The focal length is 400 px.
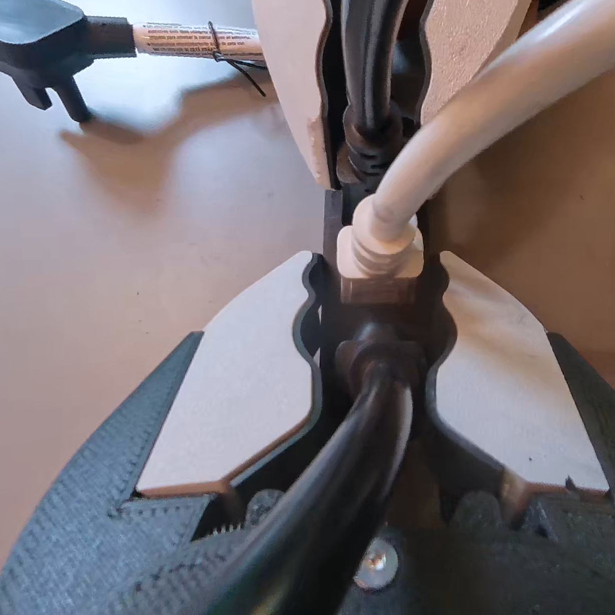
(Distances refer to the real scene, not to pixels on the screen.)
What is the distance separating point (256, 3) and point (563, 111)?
0.465 feet

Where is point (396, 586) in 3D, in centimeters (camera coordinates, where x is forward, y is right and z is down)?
(4.9, 1.1, 3.3)

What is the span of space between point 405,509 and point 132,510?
0.106 metres

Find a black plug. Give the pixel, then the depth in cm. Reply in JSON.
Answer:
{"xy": [372, 357], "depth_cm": 8.7}

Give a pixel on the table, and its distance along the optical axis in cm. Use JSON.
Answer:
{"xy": [51, 378], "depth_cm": 17.5}

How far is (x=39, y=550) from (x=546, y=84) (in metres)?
0.087

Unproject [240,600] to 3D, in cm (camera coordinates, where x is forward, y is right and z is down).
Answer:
(4.6, -0.6, 3.0)

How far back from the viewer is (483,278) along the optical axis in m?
0.105

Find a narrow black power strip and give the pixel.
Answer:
[332, 222]

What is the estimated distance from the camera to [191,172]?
186 mm

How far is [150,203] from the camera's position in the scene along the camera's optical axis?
0.186 metres

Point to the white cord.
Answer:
(573,29)

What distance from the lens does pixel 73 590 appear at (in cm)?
5.9

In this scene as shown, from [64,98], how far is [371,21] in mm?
175

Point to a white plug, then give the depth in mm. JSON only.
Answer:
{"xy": [374, 263], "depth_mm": 94}

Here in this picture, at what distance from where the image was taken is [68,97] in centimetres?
18.4

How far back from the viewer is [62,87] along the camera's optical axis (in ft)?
0.586

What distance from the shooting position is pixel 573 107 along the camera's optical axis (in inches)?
6.42

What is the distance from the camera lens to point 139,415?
80mm
